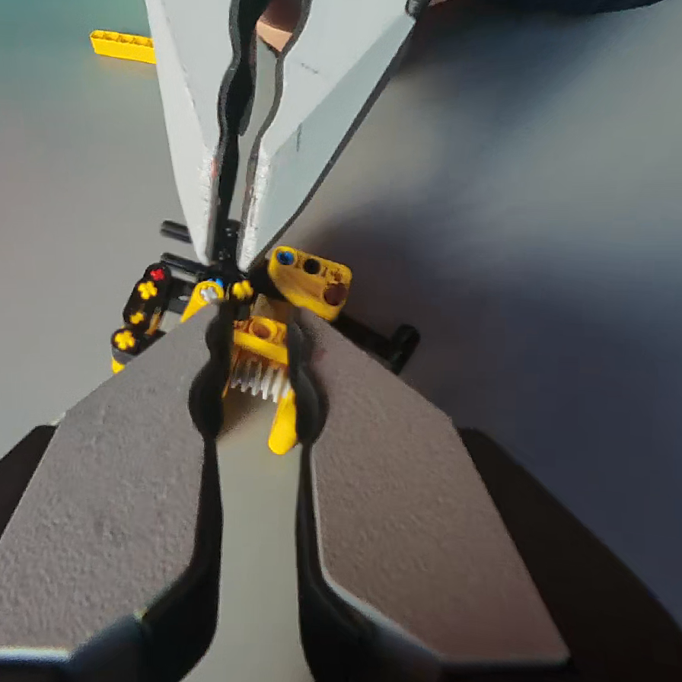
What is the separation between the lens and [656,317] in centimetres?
21.1

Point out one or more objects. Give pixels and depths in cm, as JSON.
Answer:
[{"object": "loose yellow beam", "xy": [121, 45], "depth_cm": 28.4}]

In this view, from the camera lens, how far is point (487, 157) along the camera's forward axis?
251mm

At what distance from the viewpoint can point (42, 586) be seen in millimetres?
66

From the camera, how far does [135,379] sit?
0.101m

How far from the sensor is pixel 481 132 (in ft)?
0.851

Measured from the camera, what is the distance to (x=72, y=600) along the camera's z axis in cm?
6.5

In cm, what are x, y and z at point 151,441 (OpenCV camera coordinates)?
(-2.9, 1.6, 8.9)

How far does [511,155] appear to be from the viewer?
252 mm

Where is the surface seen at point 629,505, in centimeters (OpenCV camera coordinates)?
(7.7, 4.6, 17.7)

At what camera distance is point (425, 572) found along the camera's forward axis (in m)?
0.073
